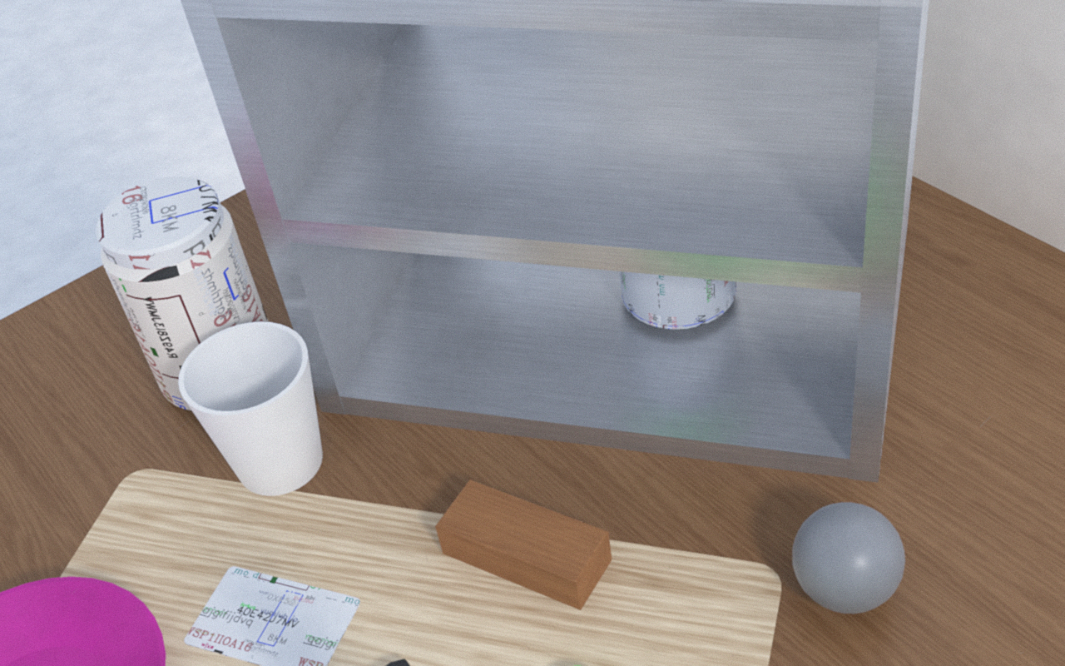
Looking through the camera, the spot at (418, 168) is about 743 millimeters away.
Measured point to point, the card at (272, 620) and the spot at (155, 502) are 128 millimeters apart.
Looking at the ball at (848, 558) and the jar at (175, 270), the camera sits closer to the ball.
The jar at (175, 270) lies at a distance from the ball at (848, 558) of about 414 millimeters.
